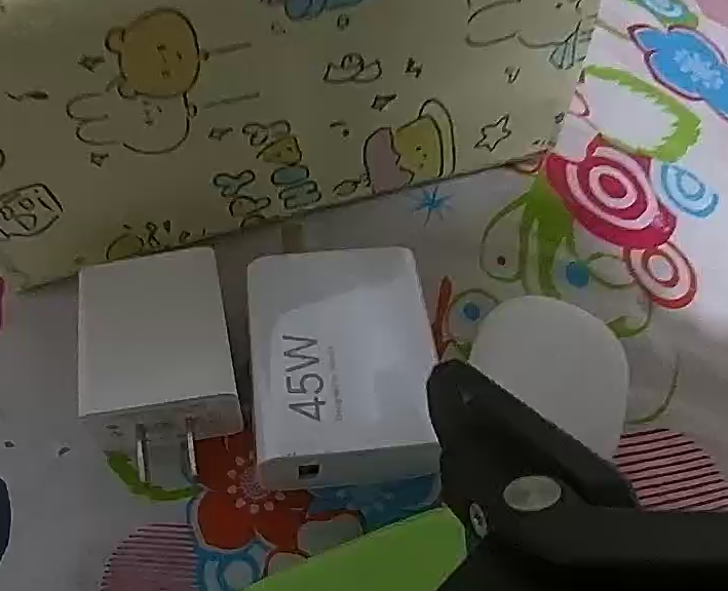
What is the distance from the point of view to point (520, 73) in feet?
0.592

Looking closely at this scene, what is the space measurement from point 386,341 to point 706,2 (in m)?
0.350

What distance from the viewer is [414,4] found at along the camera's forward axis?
142 mm

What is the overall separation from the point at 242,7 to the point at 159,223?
0.074 m

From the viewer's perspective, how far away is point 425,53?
0.518 ft

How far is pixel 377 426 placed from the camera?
0.141 m

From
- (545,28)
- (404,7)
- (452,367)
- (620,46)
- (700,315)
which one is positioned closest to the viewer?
(452,367)

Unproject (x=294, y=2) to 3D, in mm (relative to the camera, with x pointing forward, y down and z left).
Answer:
(128, -65, 13)

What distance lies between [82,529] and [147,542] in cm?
1.8

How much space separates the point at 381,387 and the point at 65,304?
10.3 cm

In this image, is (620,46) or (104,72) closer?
(104,72)

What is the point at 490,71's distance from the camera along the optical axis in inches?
6.84

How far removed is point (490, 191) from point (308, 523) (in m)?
0.129

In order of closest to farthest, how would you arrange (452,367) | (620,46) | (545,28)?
(452,367), (545,28), (620,46)

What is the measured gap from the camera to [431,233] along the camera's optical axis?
8.09 inches

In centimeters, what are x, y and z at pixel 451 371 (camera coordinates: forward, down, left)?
(10.6, 1.3, -1.5)

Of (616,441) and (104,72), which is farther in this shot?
(616,441)

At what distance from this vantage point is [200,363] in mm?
148

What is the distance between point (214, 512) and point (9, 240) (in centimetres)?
9.3

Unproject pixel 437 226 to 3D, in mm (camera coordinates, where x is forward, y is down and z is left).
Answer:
(208, -23, -25)

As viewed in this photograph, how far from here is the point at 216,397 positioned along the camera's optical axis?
0.145 metres

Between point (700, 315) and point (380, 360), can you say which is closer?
point (380, 360)

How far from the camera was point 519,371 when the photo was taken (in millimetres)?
163
